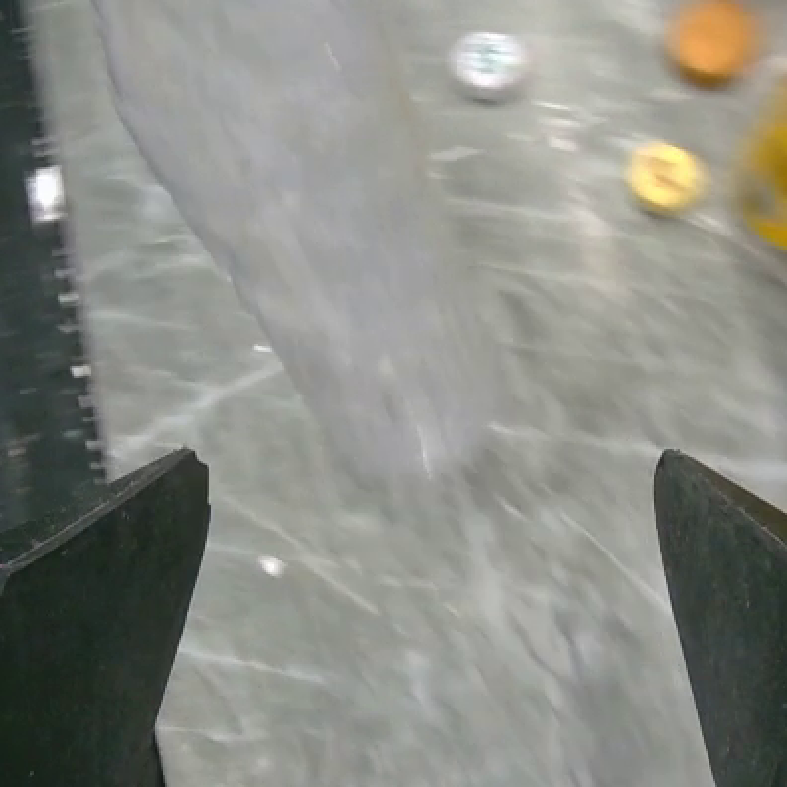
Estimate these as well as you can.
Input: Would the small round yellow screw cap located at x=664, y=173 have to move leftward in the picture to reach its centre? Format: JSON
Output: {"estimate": "yes"}
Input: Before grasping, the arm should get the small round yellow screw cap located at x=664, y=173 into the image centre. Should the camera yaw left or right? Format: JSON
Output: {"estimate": "right"}
